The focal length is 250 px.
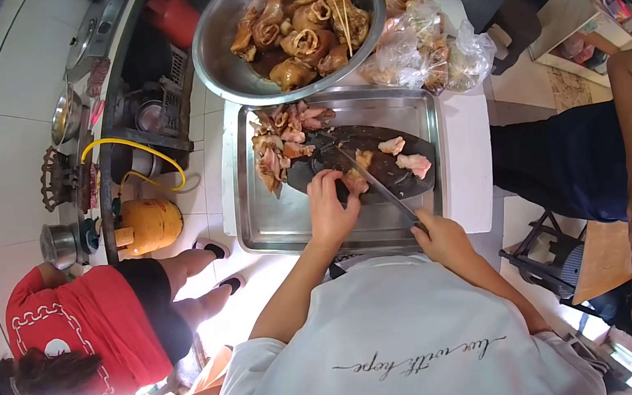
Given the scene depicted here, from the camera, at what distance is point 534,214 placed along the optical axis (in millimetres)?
1122

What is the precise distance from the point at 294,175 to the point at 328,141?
3.72 inches

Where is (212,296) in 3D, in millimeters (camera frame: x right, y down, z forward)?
(-510, 480, 1083)

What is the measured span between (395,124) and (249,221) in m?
0.371

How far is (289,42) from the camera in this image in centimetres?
42.0

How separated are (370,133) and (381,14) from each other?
24.1 cm

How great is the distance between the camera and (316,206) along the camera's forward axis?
1.411 feet

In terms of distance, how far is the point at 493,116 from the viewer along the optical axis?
1100 millimetres

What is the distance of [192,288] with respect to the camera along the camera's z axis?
1130mm

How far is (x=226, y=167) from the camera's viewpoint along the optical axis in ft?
1.790

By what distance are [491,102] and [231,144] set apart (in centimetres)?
143.0

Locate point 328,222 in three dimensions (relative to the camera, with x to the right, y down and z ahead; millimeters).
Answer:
(21, 41, 415)

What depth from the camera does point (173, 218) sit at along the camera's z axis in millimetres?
1327

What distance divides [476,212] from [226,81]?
0.615 meters

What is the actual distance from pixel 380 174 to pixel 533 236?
3.997 ft

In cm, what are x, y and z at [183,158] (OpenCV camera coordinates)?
(-81.8, -23.2, 138.3)

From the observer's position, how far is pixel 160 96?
120.7cm

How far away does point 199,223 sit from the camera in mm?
1412
